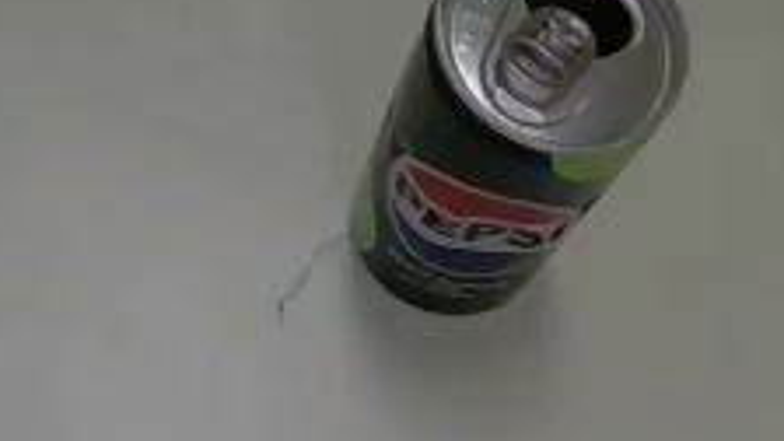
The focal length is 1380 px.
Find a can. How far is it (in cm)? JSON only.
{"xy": [533, 71], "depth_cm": 26.8}
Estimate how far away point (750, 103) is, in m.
0.39
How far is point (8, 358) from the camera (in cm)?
33.7
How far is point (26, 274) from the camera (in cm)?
34.4
